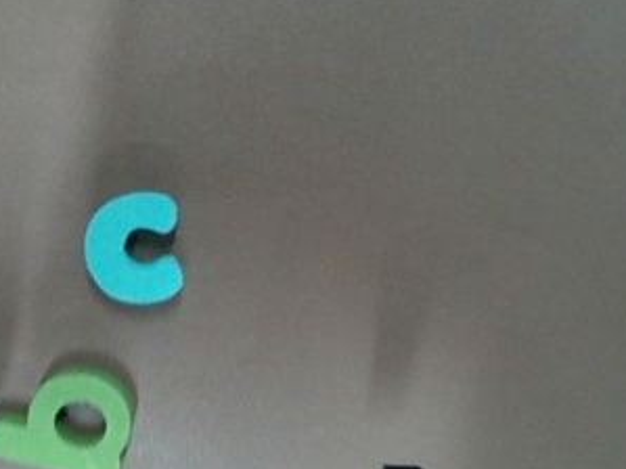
(1) Depth estimate for the spot at x=74, y=99, please. Roughly is fine.
Solution: 18 centimetres
(2) Estimate the distance from the camera to the spot at x=55, y=254. Roughly is fine.
Solution: 18 centimetres
(3) What's the distance between the spot at x=539, y=440 and the spot at x=74, y=99? Roughly is fine.
Solution: 13 centimetres
(4) quick q: the spot at x=539, y=440 under 40 centimetres from the cam? Reply YES or NO.
Solution: YES
(5) how far away is the spot at x=7, y=463 from the spot at x=434, y=109
Roughly is fine.
Solution: 13 centimetres
(6) How far from the spot at x=495, y=444 is the spot at x=55, y=254? Roughly is fine.
Solution: 11 centimetres
(7) is the spot at x=434, y=109 further away than 9 centimetres from cam
Reply YES or NO.
Solution: YES
